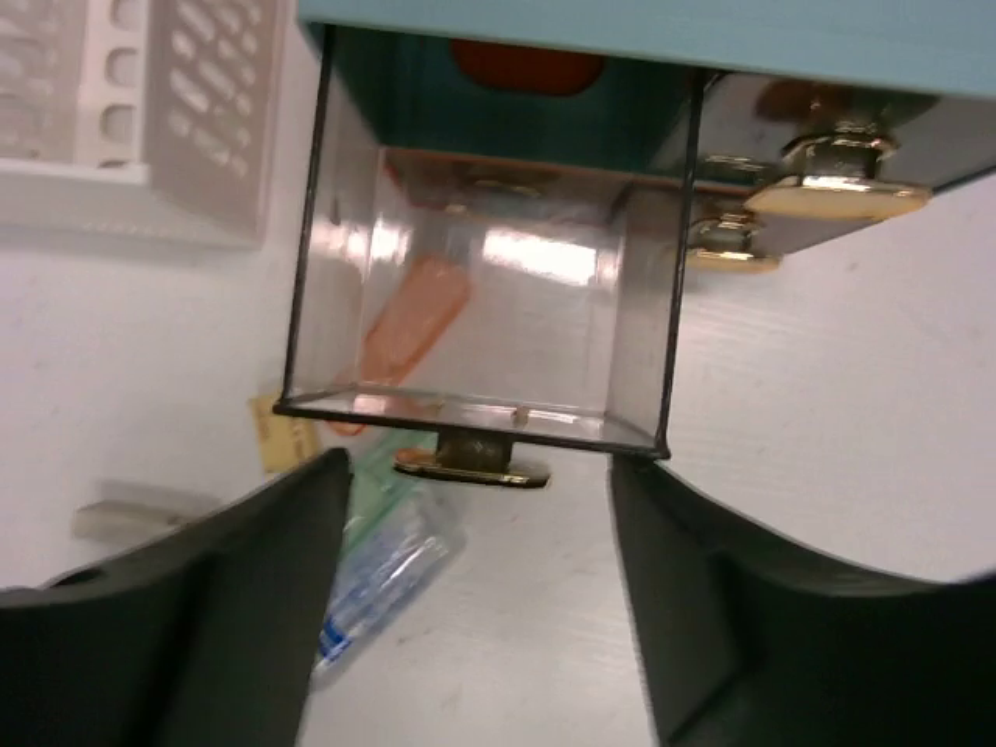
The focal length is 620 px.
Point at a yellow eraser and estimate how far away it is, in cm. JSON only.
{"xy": [288, 439], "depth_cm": 25.1}
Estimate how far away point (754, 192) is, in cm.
15.2
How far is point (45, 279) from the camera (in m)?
0.263
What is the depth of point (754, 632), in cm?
6.4
